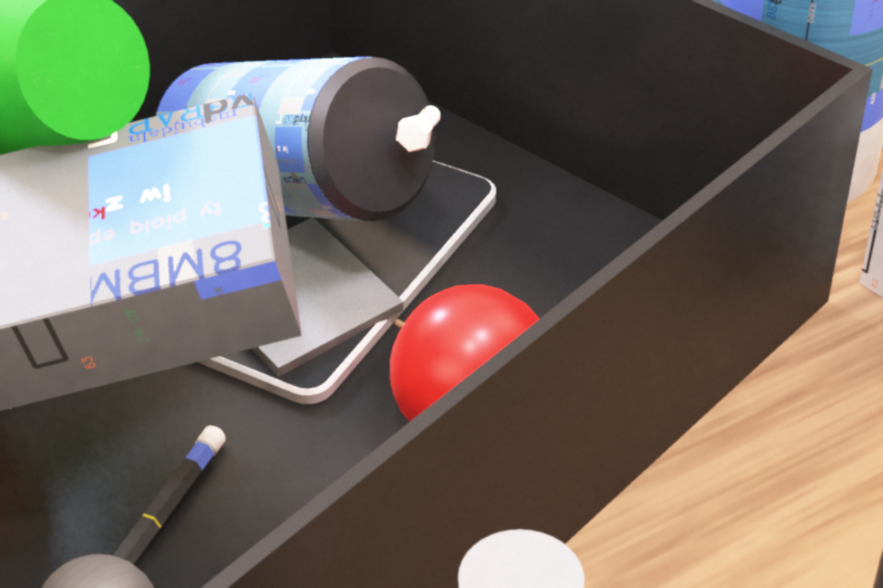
What distance is the bolt at (418, 129) from the camera at? Measure in m. No need to be exact.
0.67 m
Which sits in front relative to the camera, the point at (272, 46) or the can at (326, 130)?
The can at (326, 130)
what is distance of the point at (334, 142) to the camera
Measure in m. No need to be exact.
0.67 m
does the point at (766, 140) sit further than 1.4 m away from the lens
No
For this image, determine the depth of the point at (58, 161). Measure in m. No need to be exact.
0.60 m
